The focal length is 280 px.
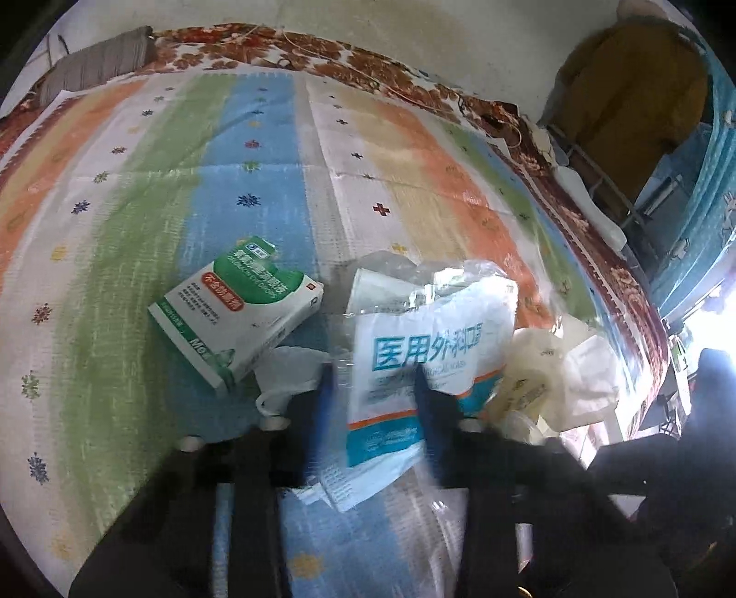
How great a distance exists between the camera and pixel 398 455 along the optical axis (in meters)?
0.131

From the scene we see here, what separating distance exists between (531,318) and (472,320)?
0.699 feet

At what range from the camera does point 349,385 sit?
10.7 centimetres

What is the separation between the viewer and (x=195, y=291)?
145mm

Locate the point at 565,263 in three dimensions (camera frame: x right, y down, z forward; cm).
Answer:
(37.2, -7.9, 44.9)

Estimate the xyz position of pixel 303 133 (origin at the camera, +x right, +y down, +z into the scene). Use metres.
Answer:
(-0.093, -0.232, 0.327)

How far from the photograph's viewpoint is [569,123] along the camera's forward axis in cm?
80.3

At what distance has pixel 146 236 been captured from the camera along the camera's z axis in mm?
170

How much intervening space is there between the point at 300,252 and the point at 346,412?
0.149m

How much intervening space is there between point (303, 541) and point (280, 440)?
0.103m

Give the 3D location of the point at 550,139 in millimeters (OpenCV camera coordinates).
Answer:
(747, -688, 858)

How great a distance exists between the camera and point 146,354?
131mm

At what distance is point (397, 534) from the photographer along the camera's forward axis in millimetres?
130

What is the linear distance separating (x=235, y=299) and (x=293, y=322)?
0.128 ft

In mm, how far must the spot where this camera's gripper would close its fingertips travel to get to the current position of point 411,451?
49

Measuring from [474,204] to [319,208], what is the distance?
0.848ft

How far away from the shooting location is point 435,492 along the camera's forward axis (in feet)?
0.499

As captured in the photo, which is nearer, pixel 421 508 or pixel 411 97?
pixel 421 508

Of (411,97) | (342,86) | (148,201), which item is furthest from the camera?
(411,97)

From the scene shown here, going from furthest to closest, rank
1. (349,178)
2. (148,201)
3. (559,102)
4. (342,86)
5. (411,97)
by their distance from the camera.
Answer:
(559,102) > (411,97) > (342,86) > (349,178) > (148,201)

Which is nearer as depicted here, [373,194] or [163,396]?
[163,396]

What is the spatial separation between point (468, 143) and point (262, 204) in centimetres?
60.7

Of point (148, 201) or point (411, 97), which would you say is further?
point (411, 97)

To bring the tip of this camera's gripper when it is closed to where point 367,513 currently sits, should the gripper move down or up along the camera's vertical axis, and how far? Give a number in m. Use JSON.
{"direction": "down", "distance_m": 0.089}

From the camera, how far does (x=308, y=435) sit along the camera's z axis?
0.243 feet

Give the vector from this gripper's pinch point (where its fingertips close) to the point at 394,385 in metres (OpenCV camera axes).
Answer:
(0.010, 0.000, -0.013)

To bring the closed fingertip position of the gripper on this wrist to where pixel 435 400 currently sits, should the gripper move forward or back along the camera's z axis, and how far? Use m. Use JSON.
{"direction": "back", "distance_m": 0.037}
